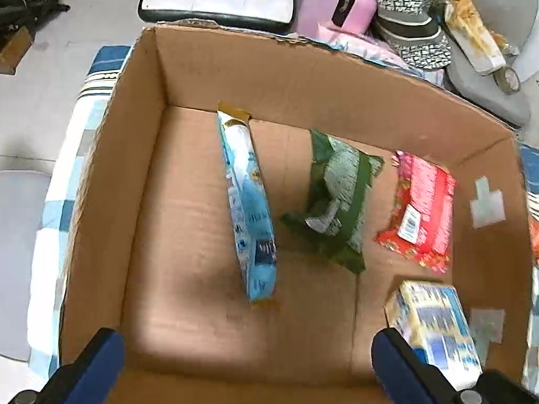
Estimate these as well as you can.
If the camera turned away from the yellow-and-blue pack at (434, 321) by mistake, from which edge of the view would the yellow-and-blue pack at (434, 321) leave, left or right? right
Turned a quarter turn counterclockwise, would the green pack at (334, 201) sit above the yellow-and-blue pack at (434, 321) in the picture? no
